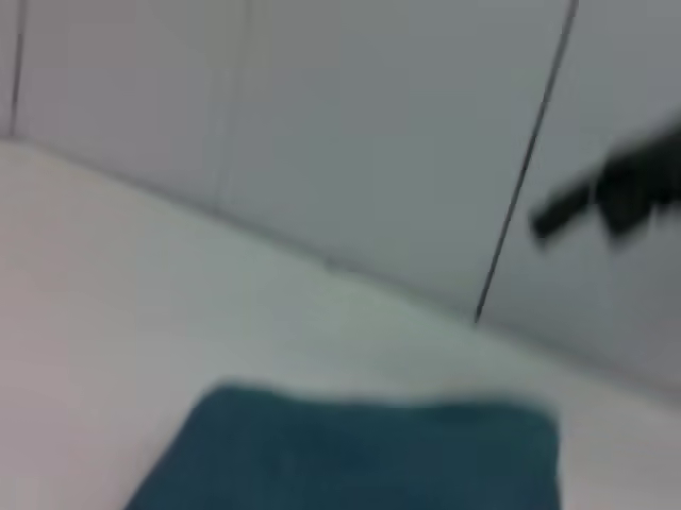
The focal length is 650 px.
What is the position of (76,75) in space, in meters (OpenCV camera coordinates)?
(-0.354, -0.252, 0.901)

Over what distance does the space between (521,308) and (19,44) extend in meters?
0.803

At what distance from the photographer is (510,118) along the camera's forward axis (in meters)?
0.621

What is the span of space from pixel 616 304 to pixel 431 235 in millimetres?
188

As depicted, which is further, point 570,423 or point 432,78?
point 432,78

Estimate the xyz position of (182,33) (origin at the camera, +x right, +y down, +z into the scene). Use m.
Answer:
(-0.185, -0.276, 0.800)

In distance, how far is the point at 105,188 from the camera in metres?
0.785

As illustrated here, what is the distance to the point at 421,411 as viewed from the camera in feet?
1.346

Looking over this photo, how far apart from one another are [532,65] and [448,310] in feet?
0.798

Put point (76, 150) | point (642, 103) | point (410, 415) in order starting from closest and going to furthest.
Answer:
1. point (410, 415)
2. point (642, 103)
3. point (76, 150)

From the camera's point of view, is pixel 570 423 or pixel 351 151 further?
pixel 351 151

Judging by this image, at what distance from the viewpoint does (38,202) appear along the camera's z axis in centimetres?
67.9

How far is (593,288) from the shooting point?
604mm

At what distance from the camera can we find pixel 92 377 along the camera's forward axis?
0.381m

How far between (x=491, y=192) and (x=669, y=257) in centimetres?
16.8

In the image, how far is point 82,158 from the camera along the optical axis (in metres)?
0.900

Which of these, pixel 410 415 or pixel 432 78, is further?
pixel 432 78

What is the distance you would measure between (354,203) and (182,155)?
0.250 meters

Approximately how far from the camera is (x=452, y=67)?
0.641 meters

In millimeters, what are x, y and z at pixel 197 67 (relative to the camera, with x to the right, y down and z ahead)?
(-166, -234, 798)

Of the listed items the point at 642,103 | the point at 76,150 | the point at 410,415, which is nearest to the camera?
the point at 410,415

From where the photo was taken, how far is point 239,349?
1.493 ft

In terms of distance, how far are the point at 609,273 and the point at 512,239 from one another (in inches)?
3.59
